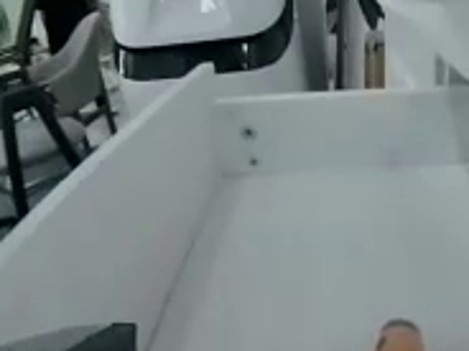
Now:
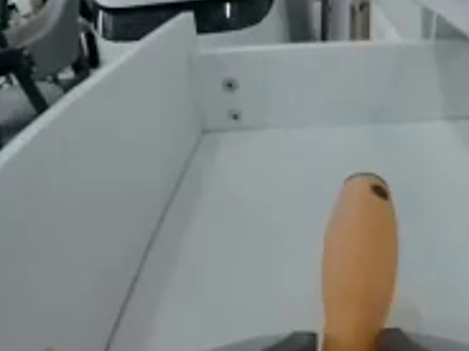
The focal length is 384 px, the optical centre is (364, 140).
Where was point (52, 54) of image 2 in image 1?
[74, 91]
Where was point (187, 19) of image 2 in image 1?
[206, 70]
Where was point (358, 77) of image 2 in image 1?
[372, 123]
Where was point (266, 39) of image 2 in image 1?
[283, 84]
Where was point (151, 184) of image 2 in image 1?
[174, 232]
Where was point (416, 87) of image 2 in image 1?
[430, 133]
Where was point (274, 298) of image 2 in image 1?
[293, 346]
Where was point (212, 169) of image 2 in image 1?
[233, 215]
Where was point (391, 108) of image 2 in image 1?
[406, 153]
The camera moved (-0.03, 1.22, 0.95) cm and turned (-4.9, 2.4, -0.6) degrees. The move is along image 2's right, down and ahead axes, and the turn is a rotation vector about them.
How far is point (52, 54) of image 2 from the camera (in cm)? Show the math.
Same point in image 1: (74, 91)
Lens distortion: too large to triangulate
Estimated depth ~ 91.9 cm
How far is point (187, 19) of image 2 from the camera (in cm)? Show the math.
Same point in image 1: (206, 70)
Lens distortion: too large to triangulate
Estimated depth ~ 32.9 cm
